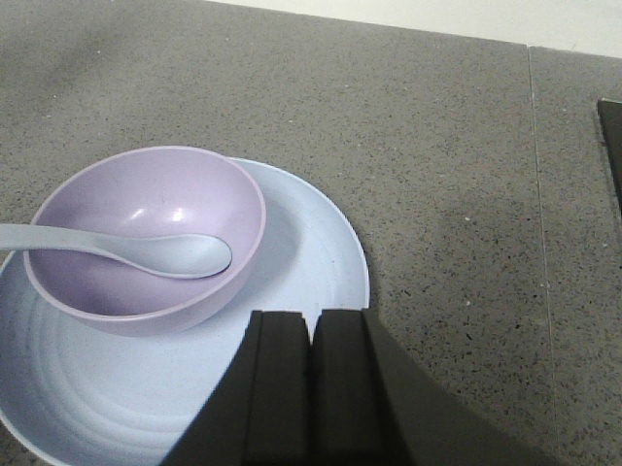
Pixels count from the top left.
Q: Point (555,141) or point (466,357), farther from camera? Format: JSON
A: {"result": "point (555,141)"}
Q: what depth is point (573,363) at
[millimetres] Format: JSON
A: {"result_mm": 296}
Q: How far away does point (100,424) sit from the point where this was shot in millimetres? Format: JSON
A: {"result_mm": 255}
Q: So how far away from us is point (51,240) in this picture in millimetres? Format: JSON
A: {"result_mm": 263}
